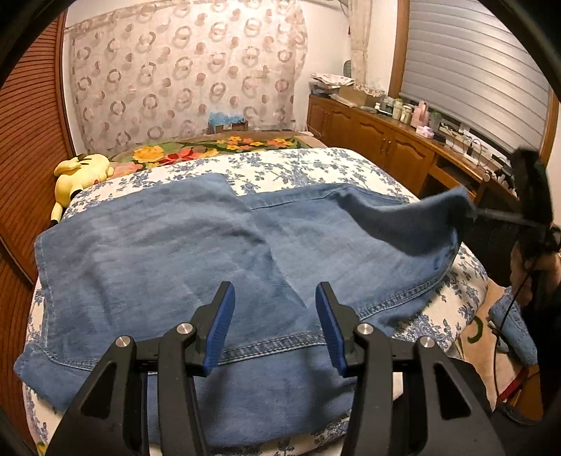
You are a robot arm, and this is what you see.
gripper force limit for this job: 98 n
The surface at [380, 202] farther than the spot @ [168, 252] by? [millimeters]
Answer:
Close to 116 mm.
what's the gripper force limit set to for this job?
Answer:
98 n
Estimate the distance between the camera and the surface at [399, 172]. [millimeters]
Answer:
Depth: 1239 mm.
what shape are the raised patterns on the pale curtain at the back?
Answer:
they're round, like little rings or rosettes.
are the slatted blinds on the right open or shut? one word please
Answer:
shut
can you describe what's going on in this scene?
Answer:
a big piece of blue denim is spread over a bed with a floral cover, and a gripper is holding up one end of it on the right. there's a wooden cabinet with clutter on top along the right side, a pale curtain at the back and a yellow plush toy on the left.
